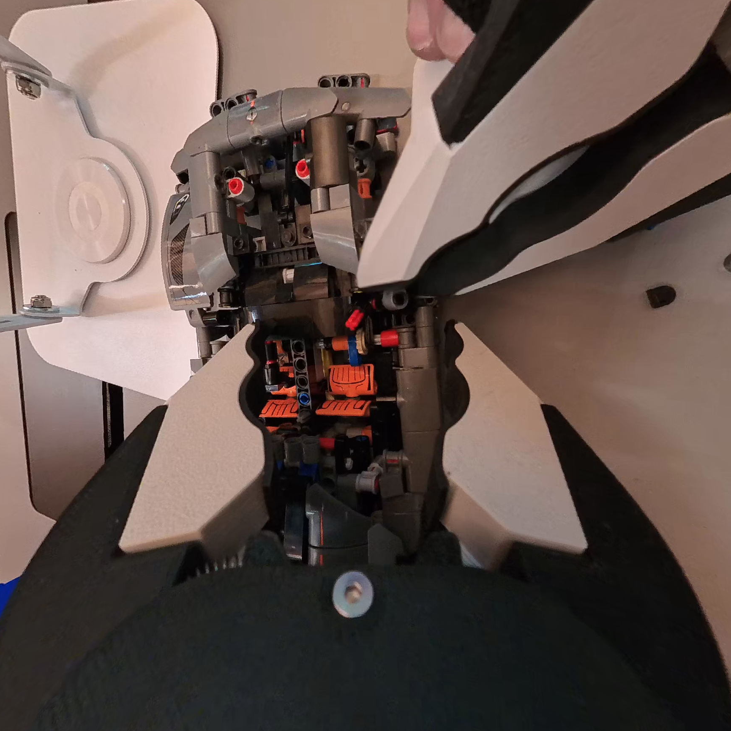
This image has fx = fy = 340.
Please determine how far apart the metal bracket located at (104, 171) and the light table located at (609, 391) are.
The segment joining the metal bracket located at (104, 171) and the light table located at (609, 391) has a length of 0.294 m.
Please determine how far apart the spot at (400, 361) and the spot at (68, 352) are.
The segment joining the spot at (400, 361) and the spot at (68, 352) has a length of 0.259 m.
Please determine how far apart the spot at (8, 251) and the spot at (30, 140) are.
The segment joining the spot at (8, 251) and the spot at (30, 140) has a length of 0.087 m.
